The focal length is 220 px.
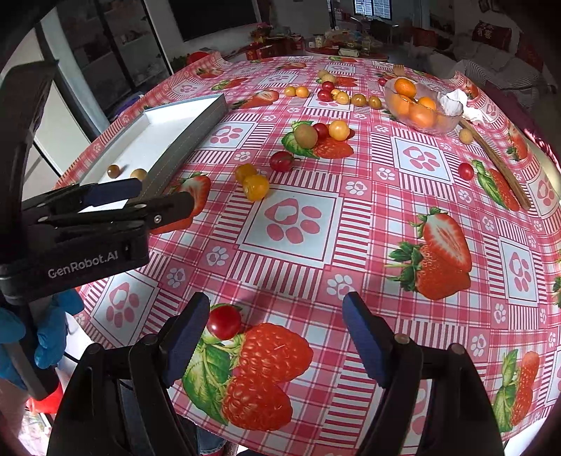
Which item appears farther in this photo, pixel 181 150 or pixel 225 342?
pixel 181 150

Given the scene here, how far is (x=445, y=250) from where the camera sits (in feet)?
0.448

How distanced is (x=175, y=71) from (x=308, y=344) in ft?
8.025

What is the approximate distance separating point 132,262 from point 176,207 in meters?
0.058

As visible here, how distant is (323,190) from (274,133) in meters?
0.118

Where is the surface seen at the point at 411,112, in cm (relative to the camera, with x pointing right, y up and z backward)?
(17.0, 15.9, -19.3)

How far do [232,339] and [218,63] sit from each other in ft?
2.545

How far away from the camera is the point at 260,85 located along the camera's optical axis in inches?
14.39

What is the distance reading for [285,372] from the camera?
0.381 feet

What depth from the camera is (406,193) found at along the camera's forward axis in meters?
0.172

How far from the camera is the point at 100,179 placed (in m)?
0.281

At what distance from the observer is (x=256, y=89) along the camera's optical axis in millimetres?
353

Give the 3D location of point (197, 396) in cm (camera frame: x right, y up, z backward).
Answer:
(-5.2, -10.6, -11.0)

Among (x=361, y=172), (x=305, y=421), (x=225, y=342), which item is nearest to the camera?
(x=305, y=421)

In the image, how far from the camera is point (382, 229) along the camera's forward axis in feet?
0.516

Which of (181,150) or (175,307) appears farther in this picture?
(181,150)

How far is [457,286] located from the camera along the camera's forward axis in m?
0.120

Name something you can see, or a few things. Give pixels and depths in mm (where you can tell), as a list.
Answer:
- tray (175, 137)
- red cherry tomato (223, 321): 123 mm
- yellow tomatoes (256, 188): 177 mm
